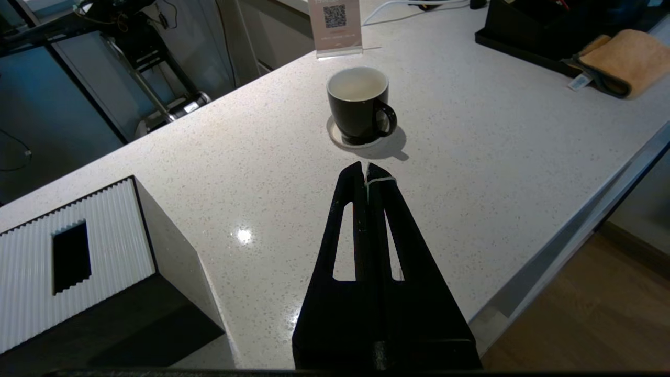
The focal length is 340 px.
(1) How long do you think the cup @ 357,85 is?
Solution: 117 mm
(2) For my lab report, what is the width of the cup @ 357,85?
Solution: 82 mm
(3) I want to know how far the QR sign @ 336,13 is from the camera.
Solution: 675 mm
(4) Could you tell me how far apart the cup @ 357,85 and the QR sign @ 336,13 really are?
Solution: 241 mm
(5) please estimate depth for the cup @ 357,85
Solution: 532 mm
